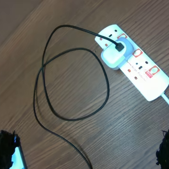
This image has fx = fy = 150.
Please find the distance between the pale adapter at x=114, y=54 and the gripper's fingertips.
That's about 26.5 cm.

